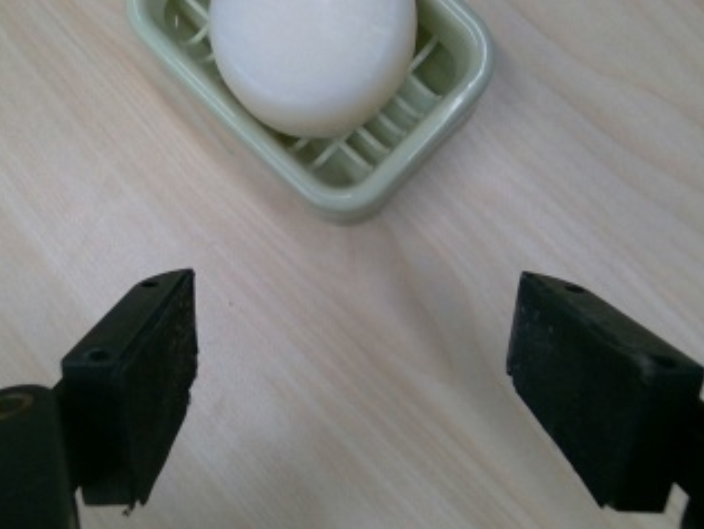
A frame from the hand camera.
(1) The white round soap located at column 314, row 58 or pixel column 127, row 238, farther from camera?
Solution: pixel column 127, row 238
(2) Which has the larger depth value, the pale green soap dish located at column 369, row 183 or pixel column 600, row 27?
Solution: pixel column 600, row 27
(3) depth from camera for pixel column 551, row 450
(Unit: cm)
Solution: 19.4
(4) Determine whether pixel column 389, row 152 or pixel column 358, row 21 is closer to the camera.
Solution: pixel column 358, row 21
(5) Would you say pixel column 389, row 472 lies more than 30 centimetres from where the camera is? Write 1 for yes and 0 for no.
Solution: 0
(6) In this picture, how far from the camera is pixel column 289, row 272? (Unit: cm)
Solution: 19.6
